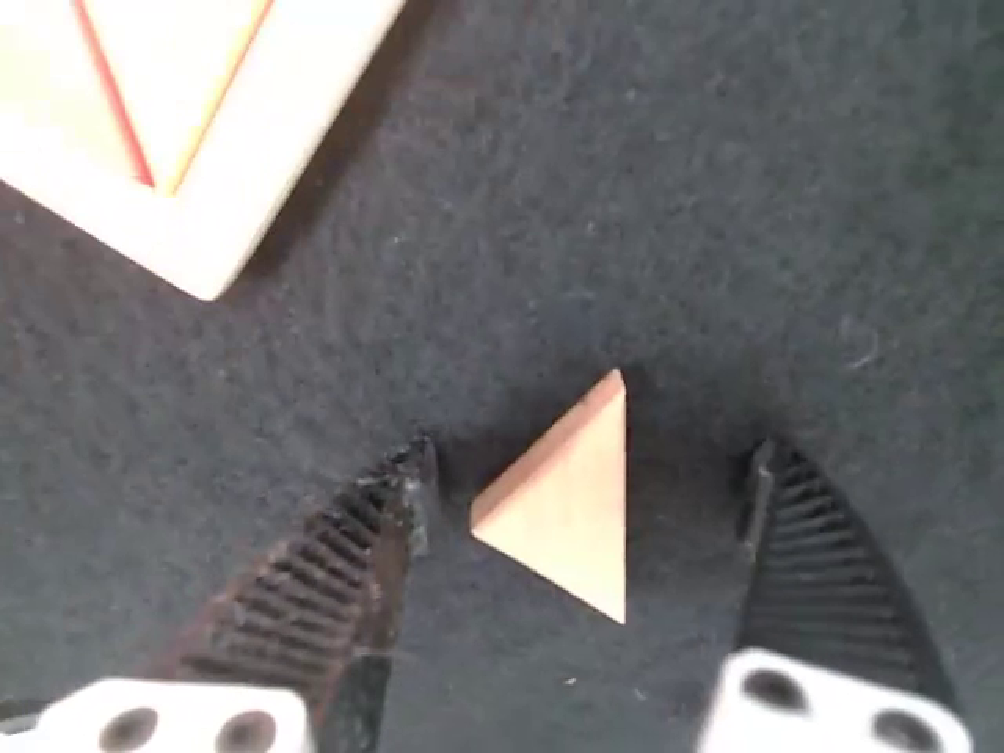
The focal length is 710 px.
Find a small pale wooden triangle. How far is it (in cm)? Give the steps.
Location: (549, 513)
Endpoints: (479, 497), (625, 497)
Span in the image = 625 - 479 = 146 px
Physical span ≈ 2.4 cm
Depth = focal length * physical span / span in the image = 710 * 2.4 / 146 = 11.7 cm
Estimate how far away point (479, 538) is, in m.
0.127
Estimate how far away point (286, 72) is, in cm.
8.5
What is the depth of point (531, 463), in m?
0.116
